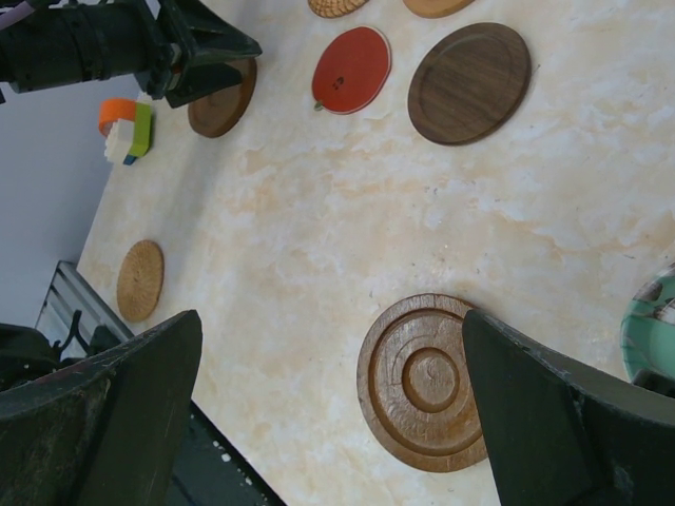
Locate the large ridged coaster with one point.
(429, 380)

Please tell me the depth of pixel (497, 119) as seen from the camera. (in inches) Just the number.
11.7

